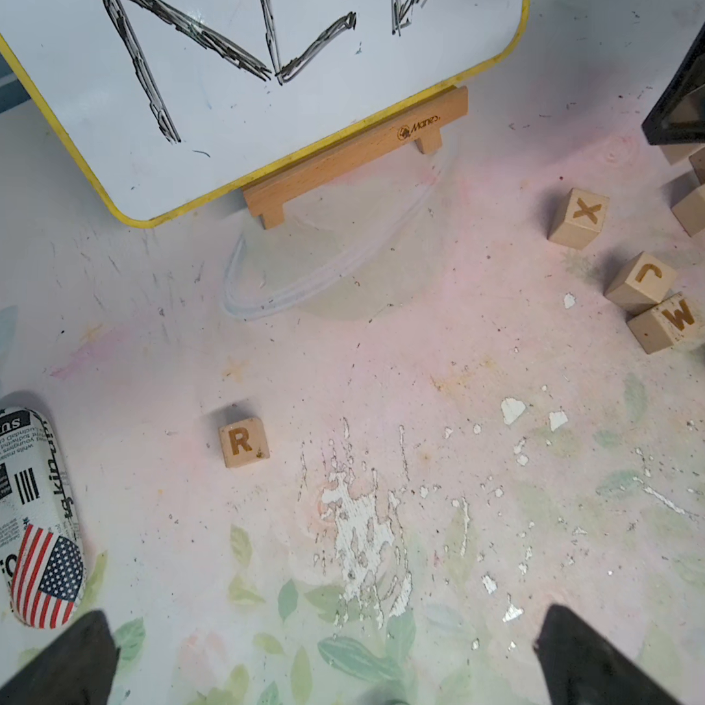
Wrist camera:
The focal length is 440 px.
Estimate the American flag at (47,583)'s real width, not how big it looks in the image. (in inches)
1.9
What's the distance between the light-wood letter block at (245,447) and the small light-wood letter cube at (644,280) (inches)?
12.8
